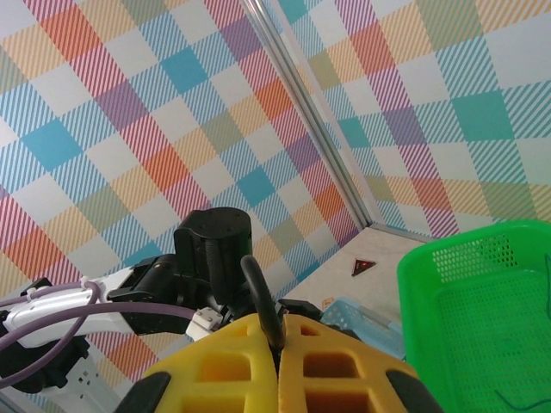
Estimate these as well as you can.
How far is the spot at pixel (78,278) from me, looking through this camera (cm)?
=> It's roughly 80.4 cm from the lens.
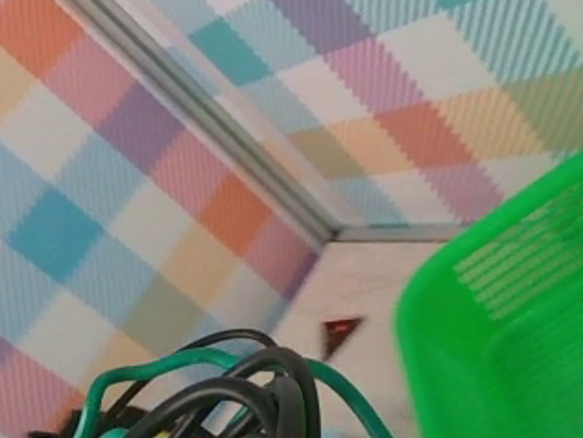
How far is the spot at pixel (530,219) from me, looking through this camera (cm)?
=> It's roughly 63.3 cm from the lens.
